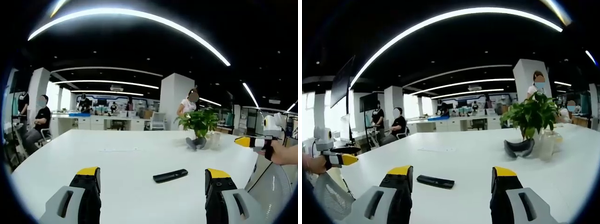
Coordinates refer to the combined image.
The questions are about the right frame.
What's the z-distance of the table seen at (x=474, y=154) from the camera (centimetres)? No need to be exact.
53 cm.

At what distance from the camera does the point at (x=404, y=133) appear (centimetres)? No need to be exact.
215 cm.

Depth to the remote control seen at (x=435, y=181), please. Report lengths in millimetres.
295 mm.

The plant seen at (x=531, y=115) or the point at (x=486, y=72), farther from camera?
The point at (x=486, y=72).

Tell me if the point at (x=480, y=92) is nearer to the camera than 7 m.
Yep.

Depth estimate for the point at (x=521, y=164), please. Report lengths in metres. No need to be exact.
0.32 m.

